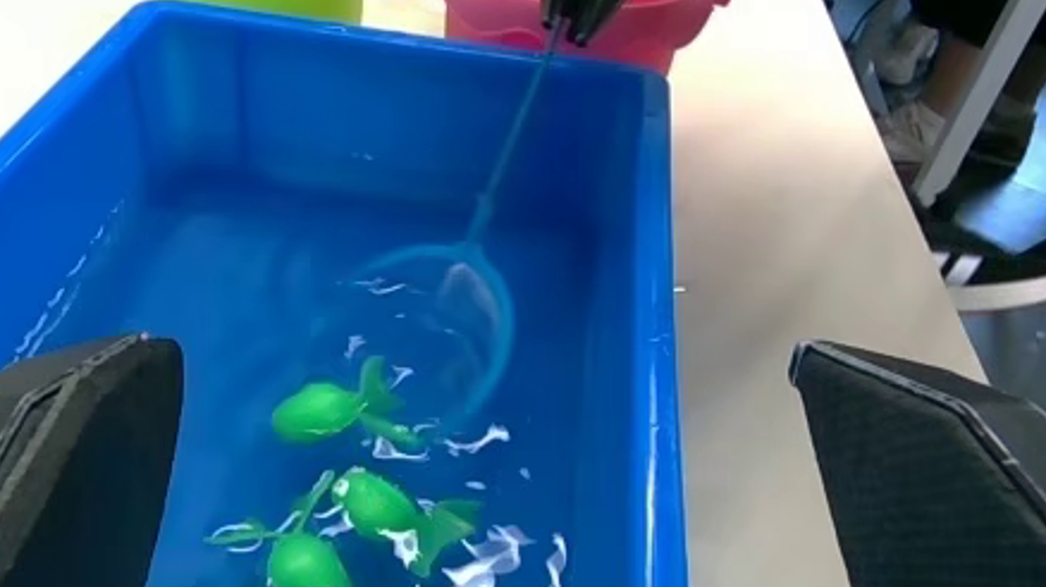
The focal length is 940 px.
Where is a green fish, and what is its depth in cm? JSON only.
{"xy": [380, 509], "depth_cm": 22.3}
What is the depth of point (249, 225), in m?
0.337
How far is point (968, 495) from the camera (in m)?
0.069
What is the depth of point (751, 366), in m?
0.298
